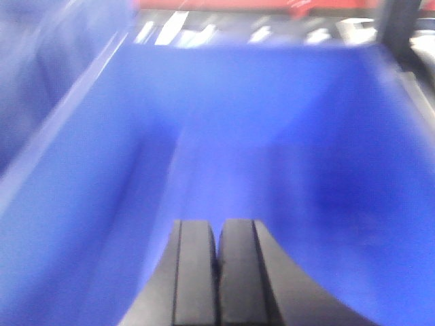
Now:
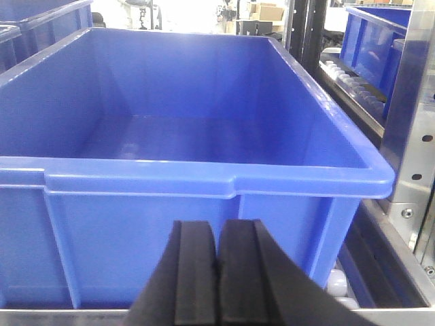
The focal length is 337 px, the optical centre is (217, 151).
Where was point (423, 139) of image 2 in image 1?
out of view
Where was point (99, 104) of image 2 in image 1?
[139, 133]
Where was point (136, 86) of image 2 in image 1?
[182, 110]
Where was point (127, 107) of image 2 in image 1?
[172, 133]
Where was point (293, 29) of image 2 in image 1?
[386, 0]
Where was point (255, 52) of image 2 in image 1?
[343, 68]
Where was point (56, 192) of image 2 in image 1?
out of view
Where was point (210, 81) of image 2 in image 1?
[277, 103]
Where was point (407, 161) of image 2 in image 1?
out of view
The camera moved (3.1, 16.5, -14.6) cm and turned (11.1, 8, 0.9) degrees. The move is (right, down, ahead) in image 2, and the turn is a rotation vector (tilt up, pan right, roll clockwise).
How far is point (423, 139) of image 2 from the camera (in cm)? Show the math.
Match in image 1: out of view, so can't triangulate
Depth by eye ~ 39.1 cm
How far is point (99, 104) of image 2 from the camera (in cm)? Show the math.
Match in image 1: (139, 133)
Lens distortion: small
Without the rotation = (139, 133) rotated by (-11.1, -8, -0.9) degrees = (87, 201)
Disparity in y = 201 - 104 = 97 px
Pixels from centre = 201 - 151 = 50 px
Depth = (focal length * move down - pixels from centre * move ahead) / disparity = (337 * 16.5 - 50 * (-14.6)) / 97 = (5560.5 - (-730)) / 97 = 6290.5 / 97 = 64.9 cm
